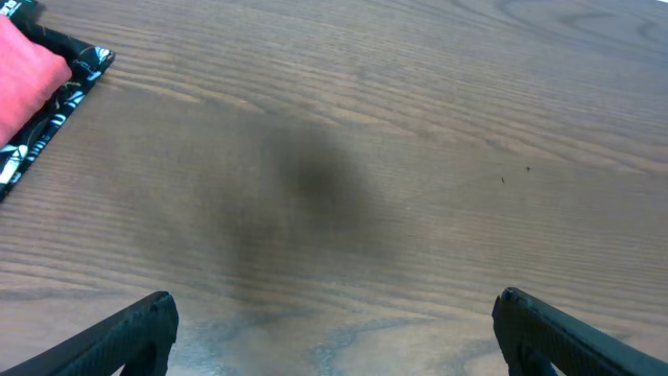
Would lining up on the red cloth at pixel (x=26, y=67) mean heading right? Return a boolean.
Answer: false
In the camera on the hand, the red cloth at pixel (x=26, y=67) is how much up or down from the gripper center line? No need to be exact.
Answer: up: 44 mm
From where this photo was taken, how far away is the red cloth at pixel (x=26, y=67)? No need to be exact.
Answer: 242 mm
